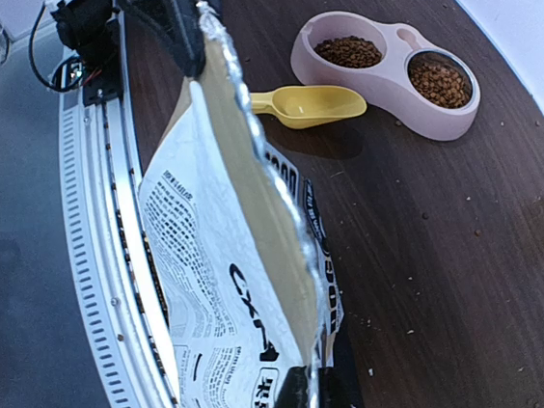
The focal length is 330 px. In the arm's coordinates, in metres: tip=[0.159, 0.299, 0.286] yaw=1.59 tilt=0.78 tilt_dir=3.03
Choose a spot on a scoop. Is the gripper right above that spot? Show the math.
Scoop: at (299, 106)
Going straight down, the gripper lands at: (282, 338)
Gap right in the image ≈ 0.016 m
Gap up in the image ≈ 0.281 m
Image right, in the arm's axes = (cos(yaw), sin(yaw)) = (cos(1.59), sin(1.59)) = (-0.019, 1.000)
Image up, in the arm's axes = (-sin(yaw), cos(yaw)) = (-1.000, -0.019)
Move = gap right × image right + gap up × image up = 0.016 × (-0.019, 1.000) + 0.281 × (-1.000, -0.019) = (-0.281, 0.011) m
New position = tip + move = (0.159, 0.299) + (-0.281, 0.011) = (-0.122, 0.310) m
Length of the move = √((-0.281)² + 0.011²) = 0.281 m
Lined up (within 0.02 m)? 0.281 ≥ 0.02, so no
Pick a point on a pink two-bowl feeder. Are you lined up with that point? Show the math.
Pink two-bowl feeder: at (383, 84)
Going straight down, the gripper lands at: (282, 338)
Gap right in the image ≈ 0.132 m
Gap up in the image ≈ 0.325 m
Image right, in the arm's axes = (cos(yaw), sin(yaw)) = (cos(1.59), sin(1.59)) = (-0.019, 1.000)
Image up, in the arm's axes = (-sin(yaw), cos(yaw)) = (-1.000, -0.019)
Move = gap right × image right + gap up × image up = 0.132 × (-0.019, 1.000) + 0.325 × (-1.000, -0.019) = (-0.328, 0.126) m
New position = tip + move = (0.159, 0.299) + (-0.328, 0.126) = (-0.169, 0.425) m
Length of the move = √((-0.328)² + 0.126²) = 0.351 m
Lined up (within 0.02 m)? 0.351 ≥ 0.02, so no
